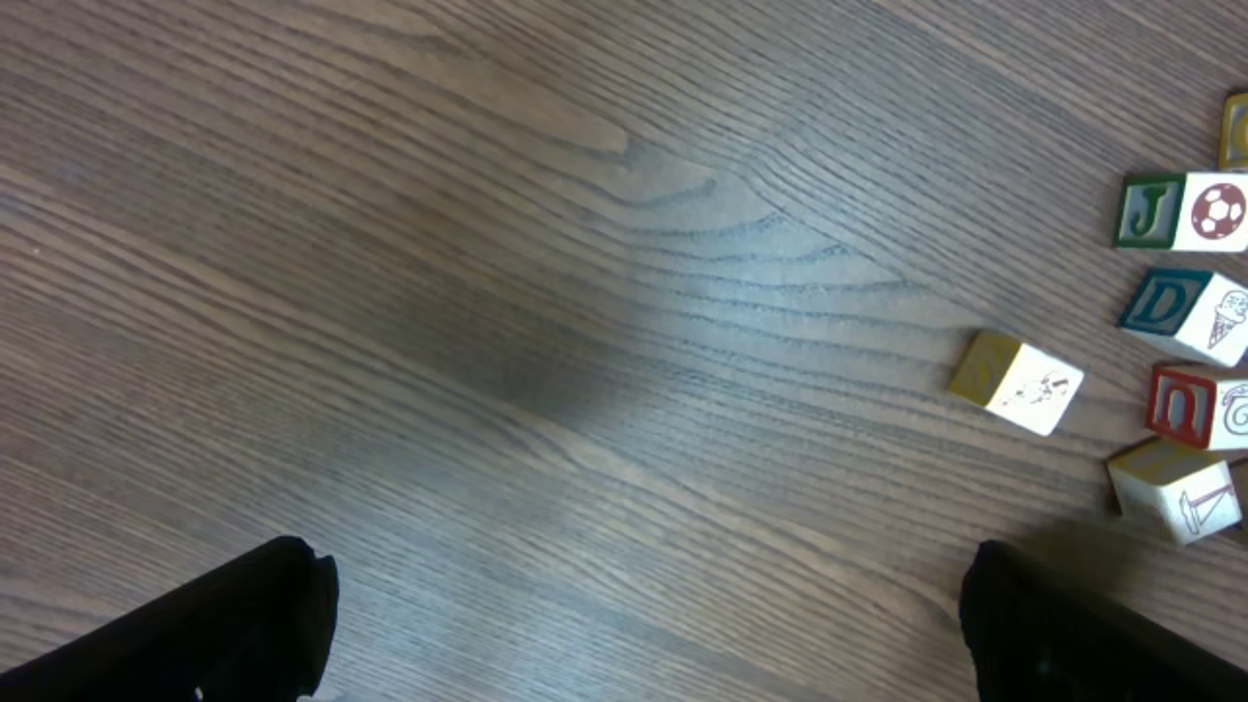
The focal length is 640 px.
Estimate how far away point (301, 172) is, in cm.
25.0
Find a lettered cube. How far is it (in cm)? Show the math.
Pixel: (1198, 398)
Endpoints: (1197, 367), (1197, 447)
Size in the image = 447 - 367 = 80 px
Actual size ≈ 3.4 cm
Distance = focal length × actual size / size in the image = 640 × 3.4 / 80 = 27.2 cm
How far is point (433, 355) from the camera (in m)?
0.267
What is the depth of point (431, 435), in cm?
27.3
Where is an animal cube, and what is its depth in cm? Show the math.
Pixel: (1011, 379)
Endpoints: (999, 414), (1032, 348)
Size in the image = √((1032 - 999)² + (414 - 348)²) = 74 px
Actual size ≈ 2.9 cm
Distance = focal length × actual size / size in the image = 640 × 2.9 / 74 = 25.1 cm
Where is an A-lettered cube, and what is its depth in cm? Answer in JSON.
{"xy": [1172, 478], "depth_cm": 26.5}
